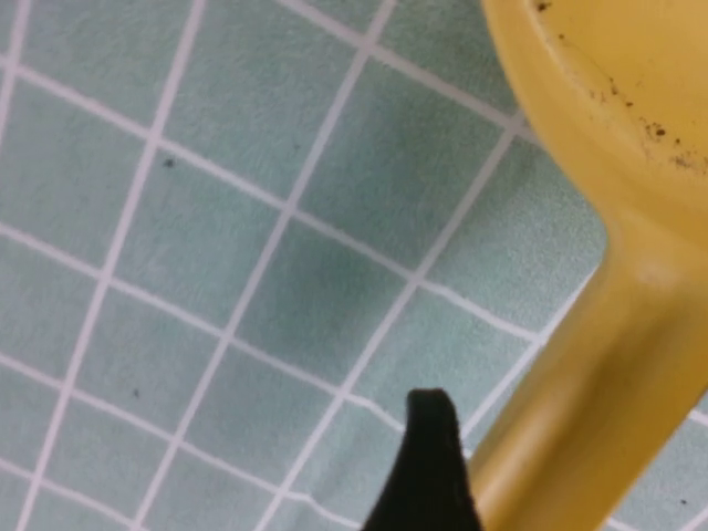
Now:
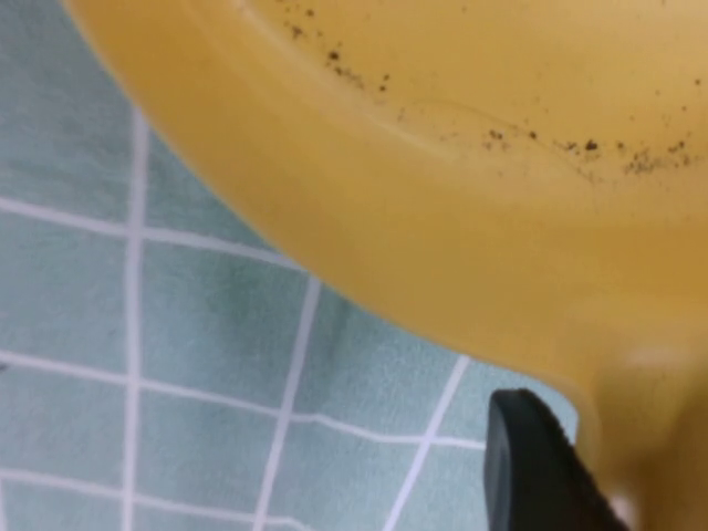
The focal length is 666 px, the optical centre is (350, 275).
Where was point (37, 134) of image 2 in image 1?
out of view
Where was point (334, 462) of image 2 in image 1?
[442, 343]
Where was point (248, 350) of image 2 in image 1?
[411, 199]
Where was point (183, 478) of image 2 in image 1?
[288, 328]
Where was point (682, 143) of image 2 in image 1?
out of view
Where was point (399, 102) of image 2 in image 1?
out of view
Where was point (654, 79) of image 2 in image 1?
out of view
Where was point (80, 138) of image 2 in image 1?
out of view
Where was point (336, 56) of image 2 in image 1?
out of view
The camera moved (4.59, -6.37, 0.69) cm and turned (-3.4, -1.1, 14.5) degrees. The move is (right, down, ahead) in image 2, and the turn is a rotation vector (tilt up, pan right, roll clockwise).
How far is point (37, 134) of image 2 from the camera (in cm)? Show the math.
Match in image 1: out of view, so can't triangulate
Depth by eye: about 16.6 cm
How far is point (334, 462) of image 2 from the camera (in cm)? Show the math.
Match in image 1: (442, 343)
Lens distortion: small
Corrected for the turn = (442, 343) rotated by (3.4, 1.1, -14.5) degrees = (464, 277)
Shift in y = 277 - 462 = -185 px
Pixels from centre = 277 - 275 = 2 px
Depth = (focal length * move down - pixels from centre * move ahead) / shift = (666 * (-6.37) - 2 * 0.69) / (-185) = (-4242.42 - 1.38) / (-185) = -4243.8 / (-185) = 22.9 cm
